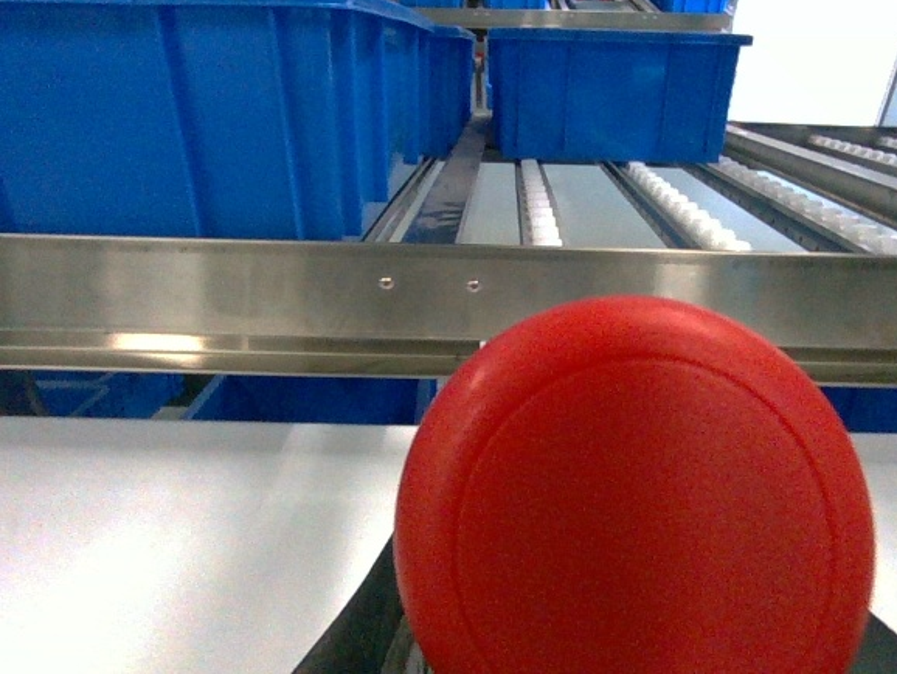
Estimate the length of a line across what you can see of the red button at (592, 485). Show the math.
Physical size ≈ 4.7 cm
Opposite edges: (399, 485), (865, 485)
Apparent size = 865 − 399 = 466 px
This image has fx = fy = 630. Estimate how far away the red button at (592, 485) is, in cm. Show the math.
Depth = focal length × physical size / apparent size = 630 × 4.7 / 466 = 6.4 cm
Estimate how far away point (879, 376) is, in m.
0.450
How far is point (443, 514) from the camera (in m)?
0.062
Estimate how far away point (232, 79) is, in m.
0.366
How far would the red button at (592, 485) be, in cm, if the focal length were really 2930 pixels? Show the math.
Depth = focal length × physical size / apparent size = 2930 × 4.7 / 466 = 29.6 cm
